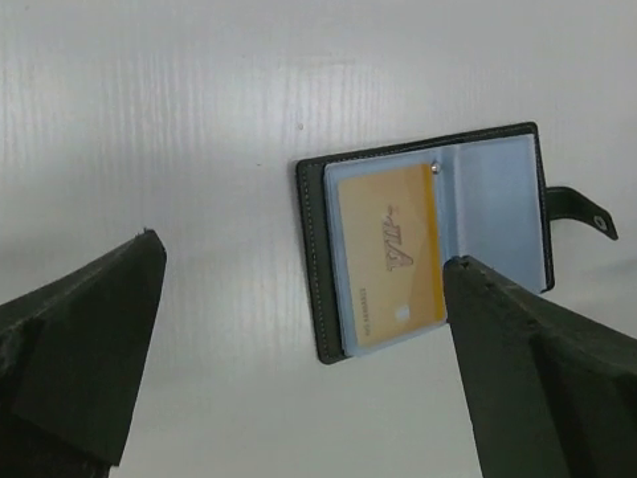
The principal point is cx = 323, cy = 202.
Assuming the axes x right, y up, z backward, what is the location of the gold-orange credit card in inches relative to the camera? (1.3, -0.3, -10.2)
